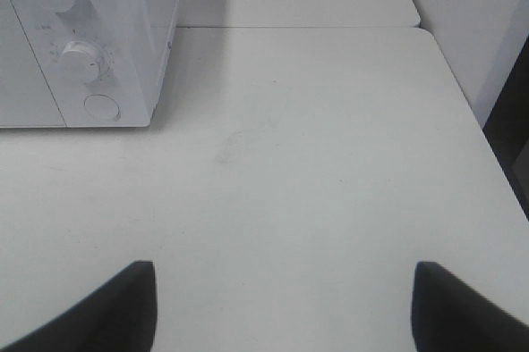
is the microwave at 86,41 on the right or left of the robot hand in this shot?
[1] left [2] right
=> 1
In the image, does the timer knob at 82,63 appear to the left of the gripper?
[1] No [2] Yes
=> 2
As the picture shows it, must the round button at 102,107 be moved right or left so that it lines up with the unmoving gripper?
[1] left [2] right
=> 2
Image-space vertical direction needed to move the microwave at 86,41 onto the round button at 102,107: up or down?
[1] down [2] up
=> 1
